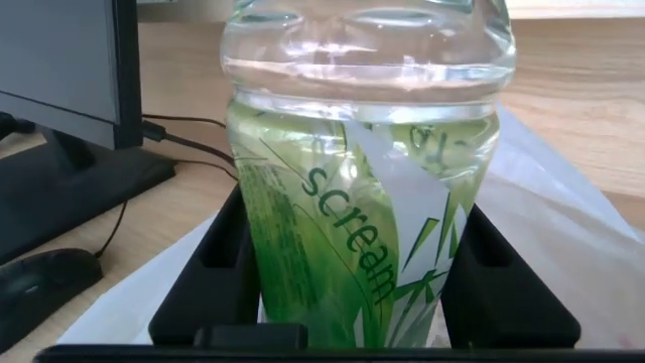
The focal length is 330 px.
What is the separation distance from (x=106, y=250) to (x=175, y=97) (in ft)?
0.88

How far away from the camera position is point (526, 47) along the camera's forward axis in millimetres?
257

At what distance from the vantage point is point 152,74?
44.9 cm

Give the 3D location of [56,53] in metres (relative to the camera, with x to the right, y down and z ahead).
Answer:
(-0.159, -0.077, 0.197)

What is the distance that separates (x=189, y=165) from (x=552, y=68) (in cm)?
34.2

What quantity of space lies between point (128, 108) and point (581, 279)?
0.952ft

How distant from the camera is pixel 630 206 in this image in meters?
0.26

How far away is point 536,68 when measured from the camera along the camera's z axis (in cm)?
26.1

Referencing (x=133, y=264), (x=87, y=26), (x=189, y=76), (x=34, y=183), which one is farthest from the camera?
(x=189, y=76)

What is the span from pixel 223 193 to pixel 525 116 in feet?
0.90

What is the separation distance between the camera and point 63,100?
0.663ft

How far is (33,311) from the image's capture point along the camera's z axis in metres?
0.19

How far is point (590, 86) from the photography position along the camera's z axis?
0.826ft

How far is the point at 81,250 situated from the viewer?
23.7 cm

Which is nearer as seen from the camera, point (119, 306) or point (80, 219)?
point (119, 306)

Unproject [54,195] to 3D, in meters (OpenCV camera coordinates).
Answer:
(-0.246, 0.011, 0.301)

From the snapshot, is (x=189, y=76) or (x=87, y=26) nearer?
(x=87, y=26)
